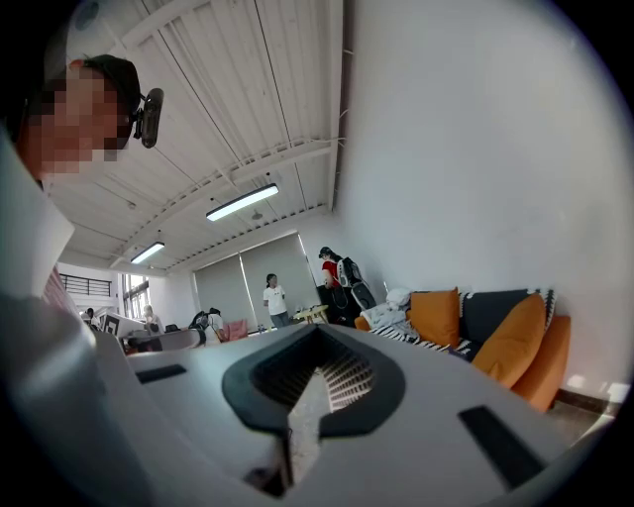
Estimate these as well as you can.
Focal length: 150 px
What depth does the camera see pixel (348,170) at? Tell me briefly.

6.6 ft or so.

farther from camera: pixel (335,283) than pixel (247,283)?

Nope.

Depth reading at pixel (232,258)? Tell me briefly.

Close to 11.6 ft.

